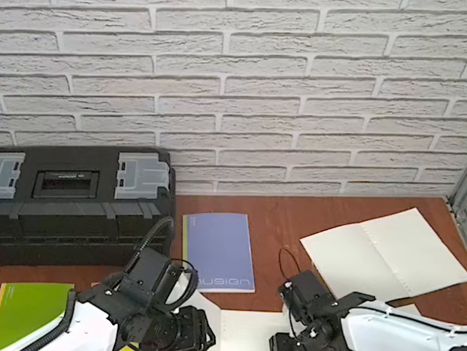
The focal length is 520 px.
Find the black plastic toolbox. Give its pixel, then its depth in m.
(28, 205), 0.972 m
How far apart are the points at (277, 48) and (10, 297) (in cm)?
71.5
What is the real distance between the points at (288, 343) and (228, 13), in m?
0.594
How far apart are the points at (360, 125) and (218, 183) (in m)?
0.345
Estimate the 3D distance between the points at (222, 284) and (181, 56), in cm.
45.9
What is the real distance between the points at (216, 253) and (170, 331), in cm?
39.8
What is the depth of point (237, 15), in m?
0.936
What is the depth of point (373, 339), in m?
0.643
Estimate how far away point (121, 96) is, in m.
1.067
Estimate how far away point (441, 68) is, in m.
1.022
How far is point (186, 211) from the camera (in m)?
1.197
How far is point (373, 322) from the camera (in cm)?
64.4
